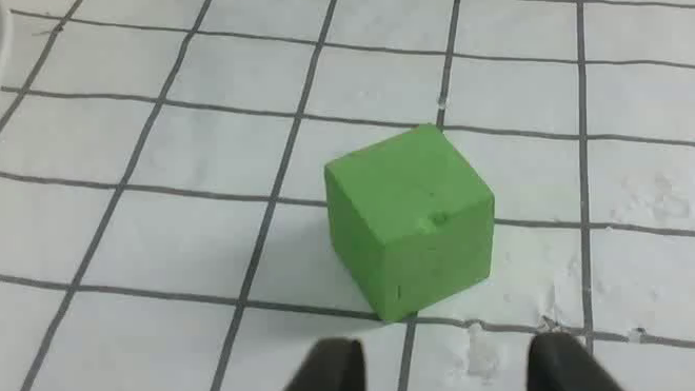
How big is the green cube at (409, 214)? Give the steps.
True size ≈ 4.7 cm
Endpoints: (375, 142), (449, 296)
Size in the image = √((449 − 375)² + (296 − 142)²) = 171 px
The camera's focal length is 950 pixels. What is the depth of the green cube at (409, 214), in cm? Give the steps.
Depth = focal length × true size ÷ size in the image = 950 × 4.7 ÷ 171 = 26.1 cm
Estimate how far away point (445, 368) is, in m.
0.251
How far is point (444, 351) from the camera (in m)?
0.255
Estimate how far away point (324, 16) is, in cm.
36.7
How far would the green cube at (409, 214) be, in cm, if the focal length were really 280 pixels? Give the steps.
Depth = focal length × true size ÷ size in the image = 280 × 4.7 ÷ 171 = 7.7 cm
